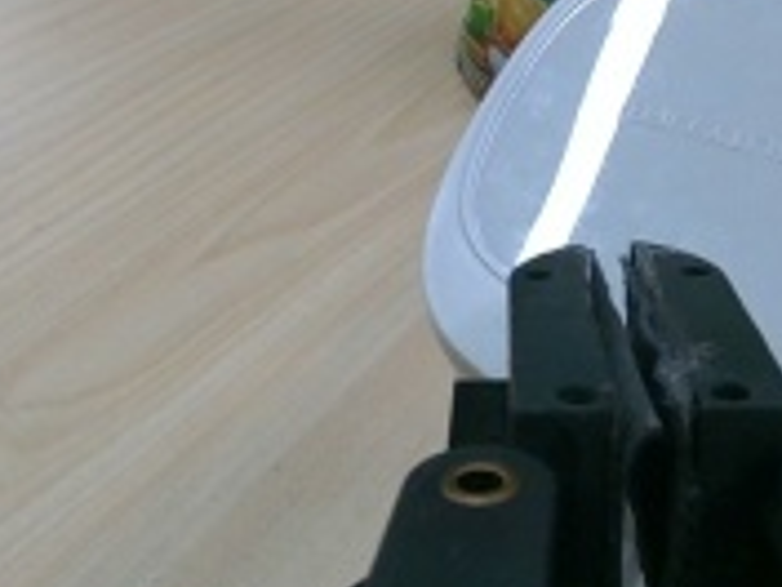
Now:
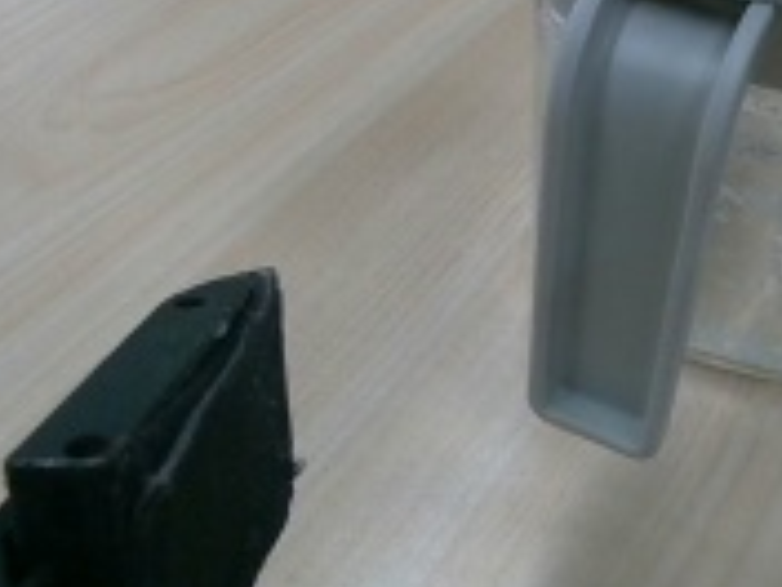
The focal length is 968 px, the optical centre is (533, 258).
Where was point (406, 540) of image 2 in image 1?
out of view
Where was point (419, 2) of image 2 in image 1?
[345, 298]
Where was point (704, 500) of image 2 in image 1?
out of view
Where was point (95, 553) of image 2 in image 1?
on the gripper
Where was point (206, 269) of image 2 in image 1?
out of view
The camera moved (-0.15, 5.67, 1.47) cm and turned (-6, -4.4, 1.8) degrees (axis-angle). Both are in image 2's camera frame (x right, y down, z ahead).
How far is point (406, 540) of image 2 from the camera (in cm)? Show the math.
Match in image 1: out of view, so can't triangulate
Depth by eye: about 16.4 cm
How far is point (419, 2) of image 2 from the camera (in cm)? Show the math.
Match in image 1: (345, 298)
Lens distortion: small
Corrected for the turn = (345, 298) rotated by (6, 4.4, -1.8) degrees = (421, 201)
Shift in y = 201 - 2 = 199 px
Pixels from centre = 201 - 258 = -57 px
Depth = (focal length * move down - pixels from centre * move ahead) / shift = (968 * 5.67 - (-57) * 1.47) / 199 = (5488.56 - (-83.79)) / 199 = 5572.35 / 199 = 28.0 cm
